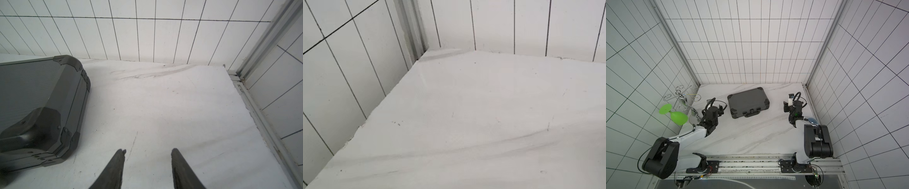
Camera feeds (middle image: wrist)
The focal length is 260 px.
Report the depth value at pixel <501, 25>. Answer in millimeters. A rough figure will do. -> 469 millimetres
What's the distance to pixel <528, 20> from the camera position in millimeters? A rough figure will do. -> 445 millimetres
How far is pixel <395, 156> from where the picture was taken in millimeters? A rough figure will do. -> 317 millimetres
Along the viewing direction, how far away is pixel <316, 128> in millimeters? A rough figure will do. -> 374 millimetres
